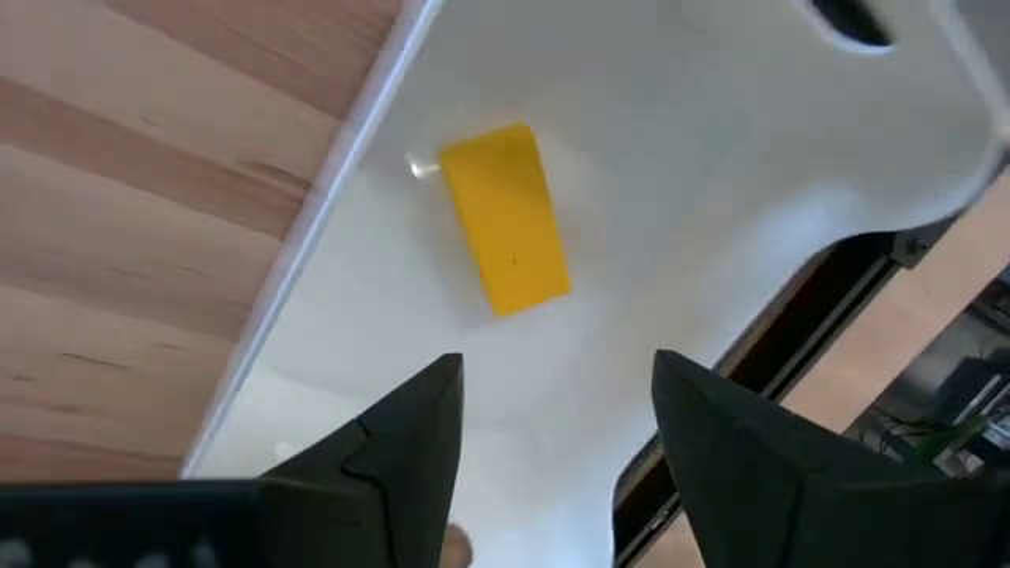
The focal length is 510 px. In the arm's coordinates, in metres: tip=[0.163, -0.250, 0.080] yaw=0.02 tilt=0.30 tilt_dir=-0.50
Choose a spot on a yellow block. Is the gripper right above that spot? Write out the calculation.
Yellow block: pixel (502, 242)
Going straight down, the gripper lands at: (487, 238)
Error right in the picture ~ 0.005 m
Error up in the picture ~ -0.002 m
Picture right, in the arm's axes = (cos(yaw), sin(yaw)) = (cos(0.02), sin(0.02)) = (1.000, 0.020)
Picture up, in the arm's axes = (-sin(yaw), cos(yaw)) = (-0.020, 1.000)
Move = error right * picture right + error up * picture up = 0.005 * (1.000, 0.020) + (-0.002) * (-0.020, 1.000) = (0.005, -0.002) m
Target = tip + move = (0.163, -0.250) + (0.005, -0.002) = (0.168, -0.252) m
Distance to move = sqrt(0.005**2 + (-0.002)**2) = 0.005 m
Lined up (within 0.02 m)? 0.005 < 0.02, so yes
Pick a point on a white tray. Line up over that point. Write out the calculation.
White tray: pixel (695, 190)
Going straight down, the gripper lands at: (487, 238)
Error right in the picture ~ 0.089 m
Error up in the picture ~ 0.003 m
Picture right, in the arm's axes = (cos(yaw), sin(yaw)) = (cos(0.02), sin(0.02)) = (1.000, 0.020)
Picture up, in the arm's axes = (-sin(yaw), cos(yaw)) = (-0.020, 1.000)
Move = error right * picture right + error up * picture up = 0.089 * (1.000, 0.020) + 0.003 * (-0.020, 1.000) = (0.089, 0.005) m
Target = tip + move = (0.163, -0.250) + (0.089, 0.005) = (0.252, -0.245) m
Distance to move = sqrt(0.089**2 + 0.005**2) = 0.089 m
Already lined up (within 0.02 m)? 0.089 >= 0.02, so no
